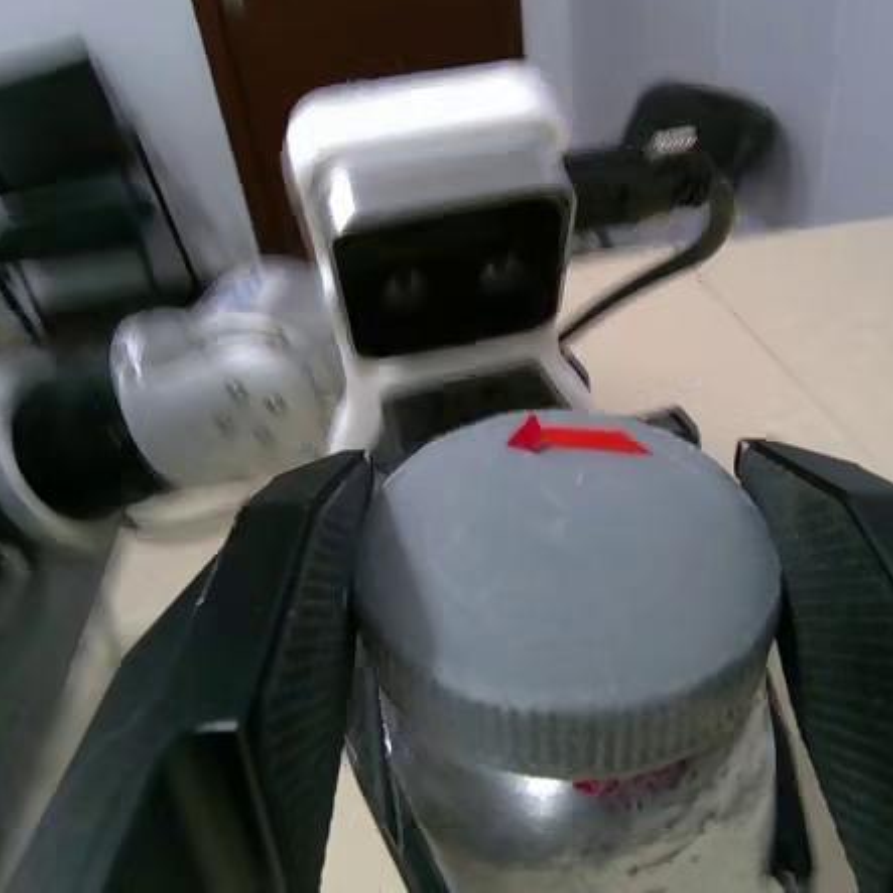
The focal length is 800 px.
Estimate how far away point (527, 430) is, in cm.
10.0
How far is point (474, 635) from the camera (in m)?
0.08
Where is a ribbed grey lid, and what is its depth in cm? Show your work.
Pixel: (569, 605)
Edges: (359, 569), (773, 621)
Apparent size = √((773 - 359)² + (621 - 569)²) = 417 px
True size ≈ 4.3 cm
Depth = focal length × true size / apparent size = 800 × 4.3 / 417 = 8.2 cm
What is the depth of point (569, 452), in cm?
9.6
